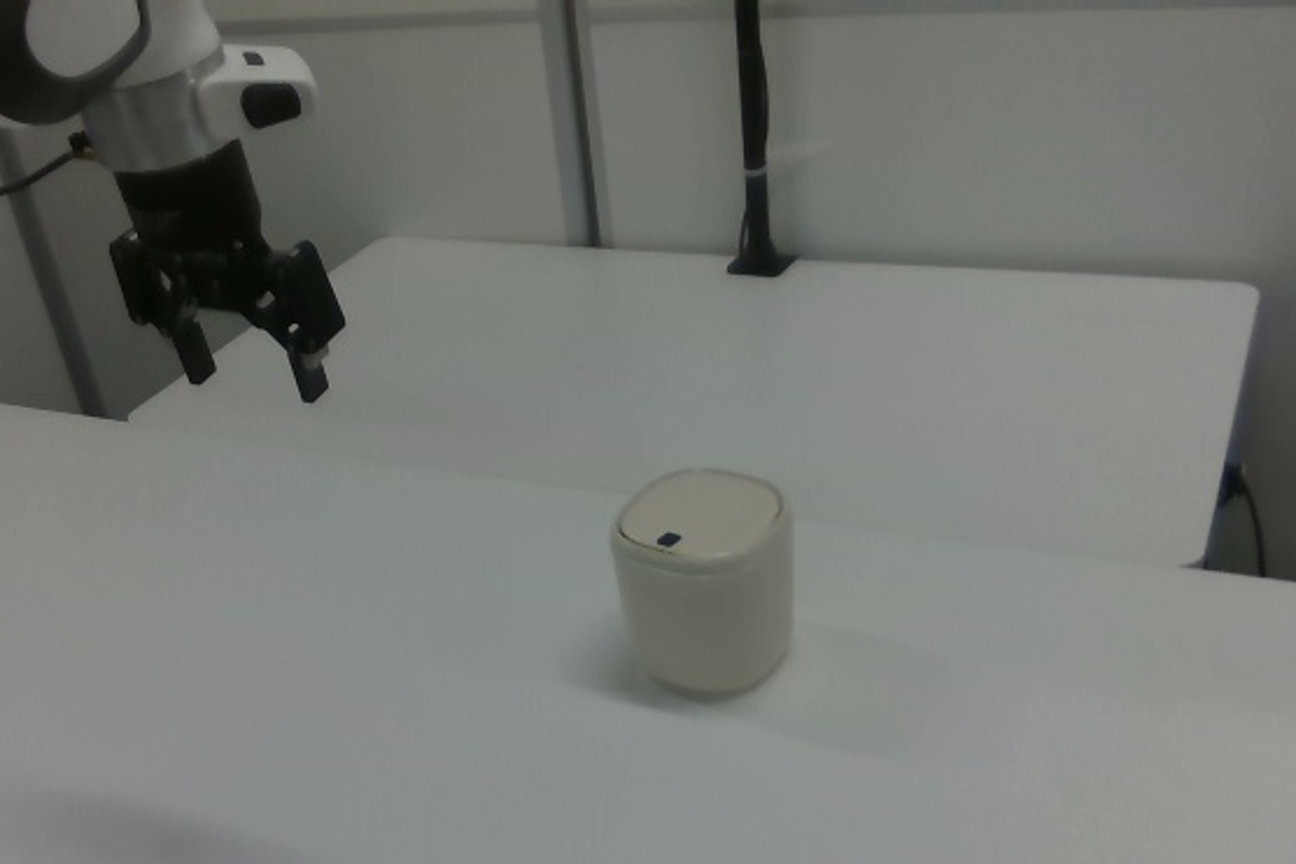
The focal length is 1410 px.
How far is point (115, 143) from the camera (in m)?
0.77
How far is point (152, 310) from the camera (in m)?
0.91
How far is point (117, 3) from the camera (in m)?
0.69
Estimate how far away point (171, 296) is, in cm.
87.7
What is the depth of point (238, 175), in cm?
81.8
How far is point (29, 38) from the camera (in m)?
0.66
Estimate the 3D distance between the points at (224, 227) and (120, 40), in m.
0.14
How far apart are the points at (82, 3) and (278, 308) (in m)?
0.23
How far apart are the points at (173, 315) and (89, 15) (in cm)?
23.5
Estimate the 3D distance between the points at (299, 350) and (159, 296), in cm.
12.3
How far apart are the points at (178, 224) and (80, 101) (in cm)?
11.5
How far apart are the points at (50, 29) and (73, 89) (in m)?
0.03
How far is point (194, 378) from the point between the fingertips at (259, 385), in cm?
4.5
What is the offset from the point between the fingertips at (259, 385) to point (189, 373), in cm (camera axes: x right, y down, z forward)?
-4.7, -0.8, 0.6
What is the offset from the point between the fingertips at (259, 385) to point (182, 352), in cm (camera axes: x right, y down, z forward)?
-4.9, -2.1, -0.5
